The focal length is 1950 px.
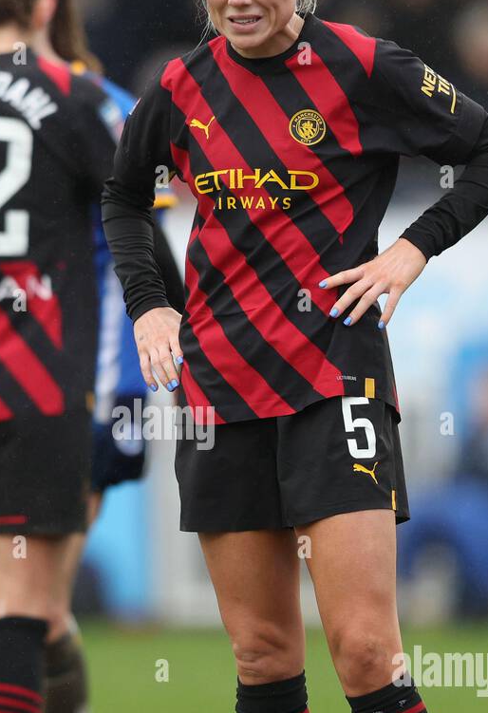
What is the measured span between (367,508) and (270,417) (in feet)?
0.77

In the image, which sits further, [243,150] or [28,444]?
[28,444]

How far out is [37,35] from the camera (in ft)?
15.8

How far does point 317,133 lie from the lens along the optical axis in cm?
342

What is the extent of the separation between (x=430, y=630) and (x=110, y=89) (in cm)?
606

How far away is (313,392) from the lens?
3.34 metres

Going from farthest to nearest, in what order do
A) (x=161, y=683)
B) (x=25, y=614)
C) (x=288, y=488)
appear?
(x=161, y=683) > (x=25, y=614) > (x=288, y=488)

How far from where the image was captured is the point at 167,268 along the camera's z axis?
4.16 metres

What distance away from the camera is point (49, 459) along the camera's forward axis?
4.49 m

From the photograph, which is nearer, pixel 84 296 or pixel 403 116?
pixel 403 116

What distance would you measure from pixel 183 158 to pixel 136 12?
372 inches

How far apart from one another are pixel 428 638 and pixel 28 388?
5763mm

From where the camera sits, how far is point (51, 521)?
446 cm

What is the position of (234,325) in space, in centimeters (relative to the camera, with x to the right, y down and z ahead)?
(-2, -5, 342)

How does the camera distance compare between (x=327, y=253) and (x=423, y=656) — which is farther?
(x=423, y=656)

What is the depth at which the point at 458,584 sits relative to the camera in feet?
34.8

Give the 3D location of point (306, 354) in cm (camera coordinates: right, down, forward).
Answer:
(11, 0, 337)

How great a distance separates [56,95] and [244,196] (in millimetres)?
1339

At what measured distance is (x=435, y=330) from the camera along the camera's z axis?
10663 millimetres

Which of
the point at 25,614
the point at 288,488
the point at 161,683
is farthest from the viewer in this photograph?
the point at 161,683

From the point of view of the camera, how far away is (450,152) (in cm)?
346

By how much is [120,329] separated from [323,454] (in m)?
1.60

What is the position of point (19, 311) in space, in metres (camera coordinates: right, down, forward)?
(-0.53, -0.10, 4.57)
